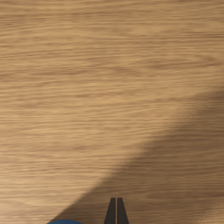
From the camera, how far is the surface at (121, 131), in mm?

208 mm

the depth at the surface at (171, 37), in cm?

20.3 cm

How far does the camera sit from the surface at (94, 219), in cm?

21.2 cm

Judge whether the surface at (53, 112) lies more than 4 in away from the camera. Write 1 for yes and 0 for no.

1

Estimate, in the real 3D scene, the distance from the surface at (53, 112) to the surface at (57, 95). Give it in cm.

2.0 cm

